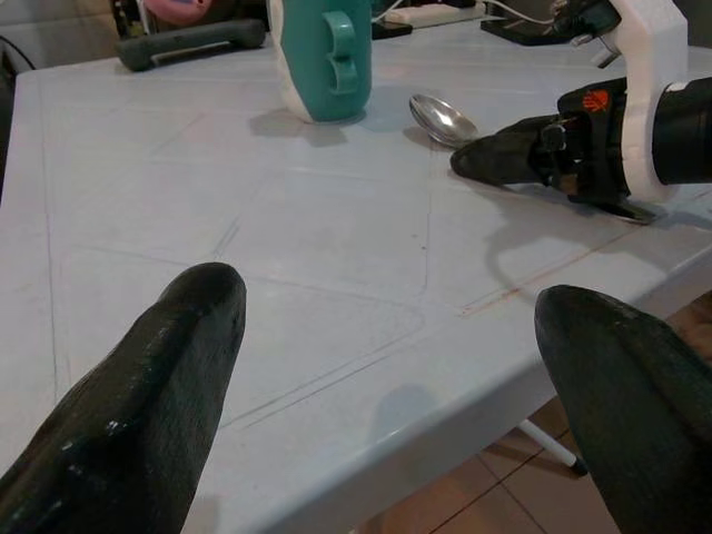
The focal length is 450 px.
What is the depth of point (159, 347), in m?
0.066
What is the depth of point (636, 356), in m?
0.069
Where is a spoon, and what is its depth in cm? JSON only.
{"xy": [446, 125], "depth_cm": 32.5}
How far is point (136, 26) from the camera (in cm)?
70.3
